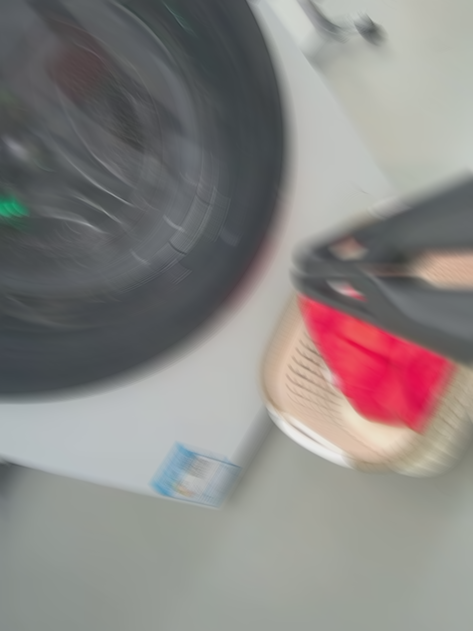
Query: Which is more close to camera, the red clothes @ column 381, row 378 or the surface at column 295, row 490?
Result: Should be the red clothes @ column 381, row 378.
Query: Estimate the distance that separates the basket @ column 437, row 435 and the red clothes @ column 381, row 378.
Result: Straight line: 0.136 m.
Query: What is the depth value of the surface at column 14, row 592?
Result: Roughly 0.787 m.
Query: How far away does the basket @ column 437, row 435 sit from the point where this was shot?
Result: Maybe 0.315 m.
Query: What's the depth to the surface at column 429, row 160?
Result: Looks like 0.640 m.
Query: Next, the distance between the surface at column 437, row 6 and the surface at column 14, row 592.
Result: Best guess: 1.559 m.
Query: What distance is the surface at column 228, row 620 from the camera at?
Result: Around 0.506 m.
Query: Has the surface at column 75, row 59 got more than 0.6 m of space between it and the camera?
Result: no
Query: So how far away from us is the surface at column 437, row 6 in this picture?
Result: 0.855 m.
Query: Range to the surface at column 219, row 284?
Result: Maybe 0.432 m.
